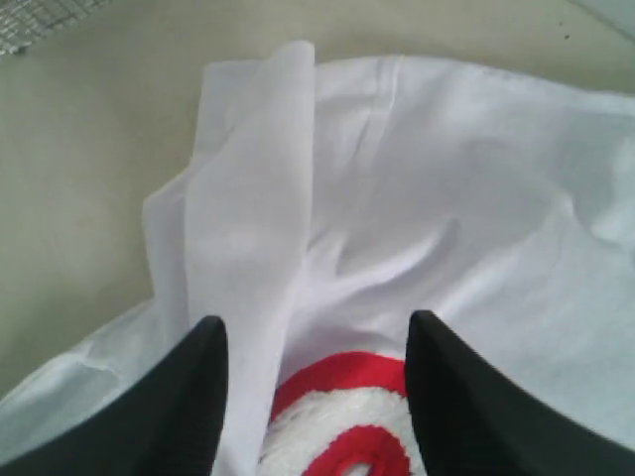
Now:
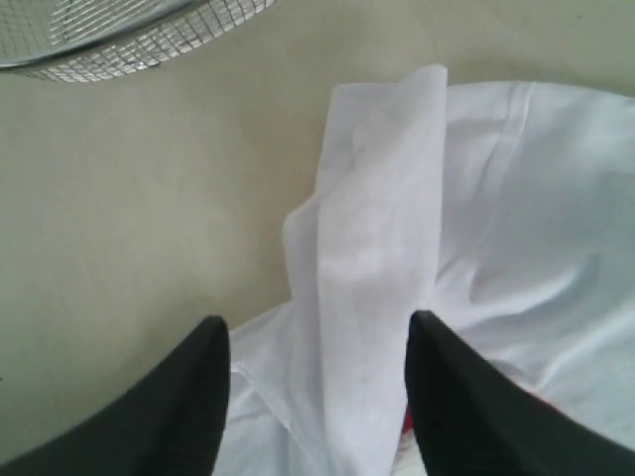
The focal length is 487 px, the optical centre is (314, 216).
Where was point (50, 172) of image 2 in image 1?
out of view
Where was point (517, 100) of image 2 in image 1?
[386, 75]
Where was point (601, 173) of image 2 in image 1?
[464, 141]
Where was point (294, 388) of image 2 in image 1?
hidden
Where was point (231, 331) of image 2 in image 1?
[101, 327]
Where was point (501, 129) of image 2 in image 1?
[371, 103]
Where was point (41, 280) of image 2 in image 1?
out of view
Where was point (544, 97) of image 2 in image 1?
[411, 70]
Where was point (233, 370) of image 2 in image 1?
[103, 368]
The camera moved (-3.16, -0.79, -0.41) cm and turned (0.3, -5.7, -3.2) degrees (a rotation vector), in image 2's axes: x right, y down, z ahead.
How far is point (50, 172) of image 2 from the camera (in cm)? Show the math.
In image 1: out of view, so can't triangulate
Estimated depth ≈ 26.6 cm
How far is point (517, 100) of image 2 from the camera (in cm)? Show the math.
In image 1: (386, 75)
Lens distortion: small
Corrected for the turn = (386, 75) rotated by (-0.3, 5.7, 3.2) degrees = (444, 81)
Disparity in x = 444 - 517 = -73 px
Pixels from centre = 444 - 314 = 130 px
Depth = (focal length · move right - pixels from centre · move ahead) / disparity = (487 · (-3.16) - 130 · (-0.41)) / (-73) = (-1538.92 - (-53.3)) / (-73) = -1485.62 / (-73) = 20.4 cm
